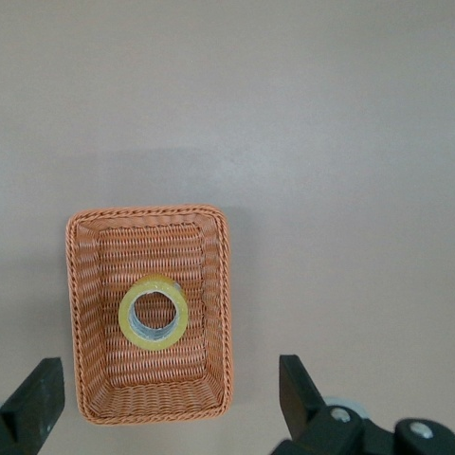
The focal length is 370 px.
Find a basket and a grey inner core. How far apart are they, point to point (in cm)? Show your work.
Basket: at (127, 384), depth: about 62.8 cm
Grey inner core: at (143, 331), depth: about 59.5 cm
Gap in the image plane: about 10.6 cm
Depth gap = 62.8 - 59.5 = 3.3 cm
Distance = sqrt(gap in the image plane^2 + depth gap^2) = sqrt(10.6^2 + 3.3^2) = 11.1 cm
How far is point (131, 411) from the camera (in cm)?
58.0
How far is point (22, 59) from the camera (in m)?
0.58
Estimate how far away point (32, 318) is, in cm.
61.3
